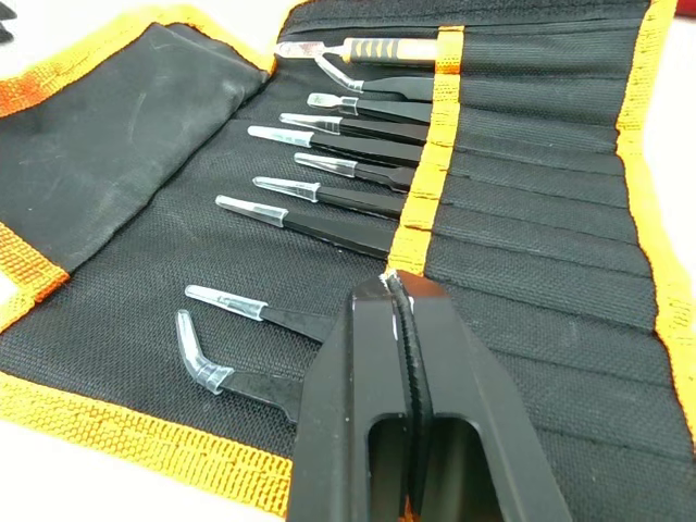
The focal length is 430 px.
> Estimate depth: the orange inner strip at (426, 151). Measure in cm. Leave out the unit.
14.7
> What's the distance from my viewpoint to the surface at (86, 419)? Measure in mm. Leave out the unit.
92
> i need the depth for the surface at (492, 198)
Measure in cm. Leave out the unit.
13.2
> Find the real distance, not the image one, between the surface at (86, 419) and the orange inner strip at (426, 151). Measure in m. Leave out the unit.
0.123
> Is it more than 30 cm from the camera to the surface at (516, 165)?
no
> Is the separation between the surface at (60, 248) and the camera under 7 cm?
no
